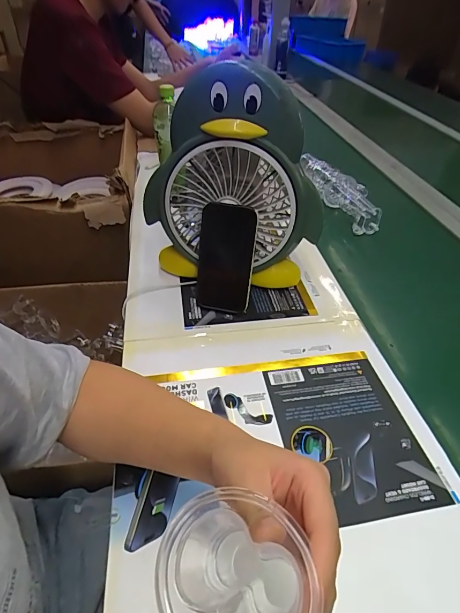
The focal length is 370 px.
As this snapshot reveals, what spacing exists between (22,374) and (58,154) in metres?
1.016

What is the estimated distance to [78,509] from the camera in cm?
44.1

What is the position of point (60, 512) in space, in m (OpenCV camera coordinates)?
(-0.200, 0.244, 0.436)

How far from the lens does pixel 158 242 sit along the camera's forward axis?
655 millimetres

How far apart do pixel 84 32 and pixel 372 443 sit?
3.661 ft

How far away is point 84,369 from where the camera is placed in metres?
0.372

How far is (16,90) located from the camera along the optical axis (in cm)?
117.6

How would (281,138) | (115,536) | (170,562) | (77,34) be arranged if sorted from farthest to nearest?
(77,34) > (281,138) > (115,536) > (170,562)

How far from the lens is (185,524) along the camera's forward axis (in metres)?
0.172

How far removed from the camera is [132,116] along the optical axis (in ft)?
3.468

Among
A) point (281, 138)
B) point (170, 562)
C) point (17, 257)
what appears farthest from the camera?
point (17, 257)

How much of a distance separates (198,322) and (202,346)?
0.052 meters

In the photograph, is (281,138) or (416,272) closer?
(281,138)

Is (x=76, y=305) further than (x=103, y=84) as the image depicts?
No

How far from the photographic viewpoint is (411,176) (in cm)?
95.9

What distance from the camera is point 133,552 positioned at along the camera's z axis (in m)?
0.314

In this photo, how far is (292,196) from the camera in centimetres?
49.5

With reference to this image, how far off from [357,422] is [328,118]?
4.430 ft

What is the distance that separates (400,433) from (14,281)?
752 millimetres

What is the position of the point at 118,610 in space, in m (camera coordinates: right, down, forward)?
(-0.087, 0.237, 0.287)

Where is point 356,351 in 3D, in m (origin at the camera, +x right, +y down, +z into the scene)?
(0.167, 0.059, 0.487)

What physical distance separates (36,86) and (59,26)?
184 mm

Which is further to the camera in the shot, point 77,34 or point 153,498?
point 77,34
